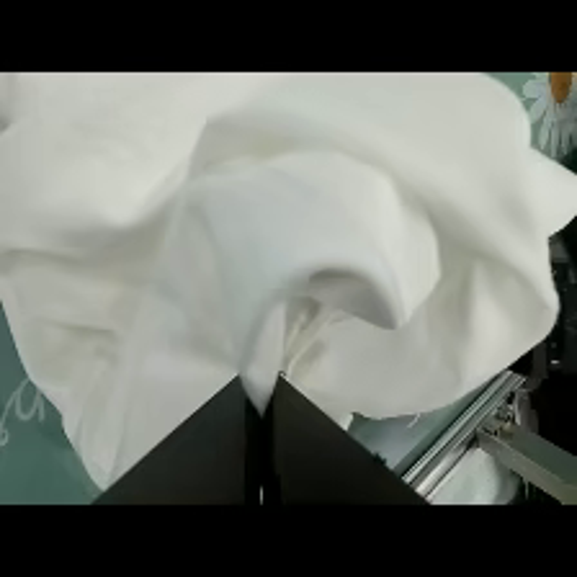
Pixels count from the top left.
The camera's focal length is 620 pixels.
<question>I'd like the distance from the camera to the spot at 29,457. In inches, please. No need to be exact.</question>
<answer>10 in</answer>
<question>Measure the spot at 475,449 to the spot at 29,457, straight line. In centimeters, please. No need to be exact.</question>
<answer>32 cm</answer>
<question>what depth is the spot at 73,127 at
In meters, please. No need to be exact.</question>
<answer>0.23 m</answer>
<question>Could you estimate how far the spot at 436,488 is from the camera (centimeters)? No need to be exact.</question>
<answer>42 cm</answer>
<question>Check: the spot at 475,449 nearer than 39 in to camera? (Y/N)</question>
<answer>Y</answer>
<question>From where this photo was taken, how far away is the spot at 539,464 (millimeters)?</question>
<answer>403 mm</answer>
